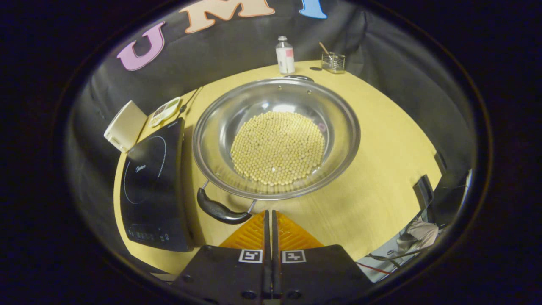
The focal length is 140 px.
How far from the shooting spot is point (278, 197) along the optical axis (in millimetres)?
137

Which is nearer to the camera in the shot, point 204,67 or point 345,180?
point 345,180

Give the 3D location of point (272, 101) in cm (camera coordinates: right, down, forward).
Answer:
(0.2, -13.8, 28.1)

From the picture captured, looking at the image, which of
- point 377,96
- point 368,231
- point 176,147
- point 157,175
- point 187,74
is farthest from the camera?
point 187,74

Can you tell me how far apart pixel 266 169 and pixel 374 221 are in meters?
0.221

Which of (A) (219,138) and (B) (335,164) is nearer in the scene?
(B) (335,164)

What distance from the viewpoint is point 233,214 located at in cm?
15.4

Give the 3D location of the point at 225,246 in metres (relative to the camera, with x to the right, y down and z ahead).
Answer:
(-0.034, 0.075, 0.074)

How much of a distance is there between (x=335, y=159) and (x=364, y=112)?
0.232 m

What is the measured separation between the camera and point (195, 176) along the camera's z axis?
0.249 meters

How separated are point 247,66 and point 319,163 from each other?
0.576 metres

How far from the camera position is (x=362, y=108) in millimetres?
297

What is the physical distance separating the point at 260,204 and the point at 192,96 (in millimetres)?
520

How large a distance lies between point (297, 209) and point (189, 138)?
326 millimetres

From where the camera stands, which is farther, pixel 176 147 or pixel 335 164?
pixel 176 147

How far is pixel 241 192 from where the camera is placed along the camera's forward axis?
0.150m

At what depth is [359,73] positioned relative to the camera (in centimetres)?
58.9

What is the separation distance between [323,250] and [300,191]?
79 millimetres

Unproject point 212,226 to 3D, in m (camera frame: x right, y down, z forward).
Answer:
(-0.103, 0.139, 0.190)

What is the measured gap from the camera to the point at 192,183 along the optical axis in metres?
0.242

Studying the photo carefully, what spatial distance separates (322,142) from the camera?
9.20 inches

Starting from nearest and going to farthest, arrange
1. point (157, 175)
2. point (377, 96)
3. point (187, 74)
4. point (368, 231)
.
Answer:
point (368, 231)
point (157, 175)
point (377, 96)
point (187, 74)

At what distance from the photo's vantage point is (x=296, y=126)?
26.1 centimetres
